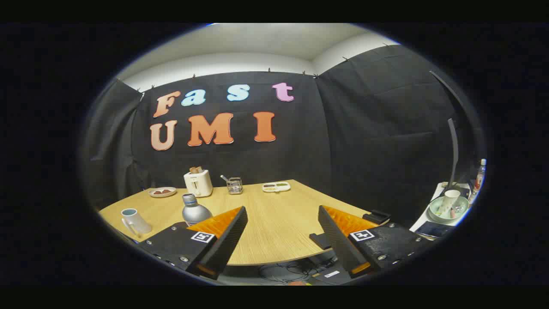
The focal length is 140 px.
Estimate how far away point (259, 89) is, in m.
1.06
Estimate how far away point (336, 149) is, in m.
1.13
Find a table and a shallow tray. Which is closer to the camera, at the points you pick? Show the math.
Table: at (274, 223), depth ≈ 41.7 cm
Shallow tray: at (276, 186), depth ≈ 85.6 cm
Comparison: 41.7 < 85.6
Closer to the camera: table
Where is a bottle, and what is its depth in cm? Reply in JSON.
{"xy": [195, 210], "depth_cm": 23.4}
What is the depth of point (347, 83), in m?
0.89
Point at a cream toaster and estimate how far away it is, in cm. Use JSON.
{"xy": [198, 182], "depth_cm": 66.9}
